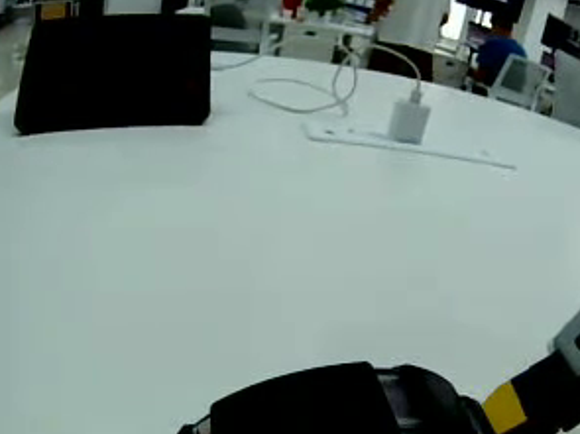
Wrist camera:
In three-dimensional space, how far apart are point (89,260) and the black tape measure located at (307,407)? approximately 20.1cm
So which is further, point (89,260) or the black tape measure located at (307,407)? point (89,260)
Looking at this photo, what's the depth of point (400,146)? approximately 49.3cm
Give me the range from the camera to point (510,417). approximately 12.4cm
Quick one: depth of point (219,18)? approximately 285.1cm
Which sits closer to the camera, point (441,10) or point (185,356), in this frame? point (185,356)
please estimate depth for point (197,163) approximately 36.8cm
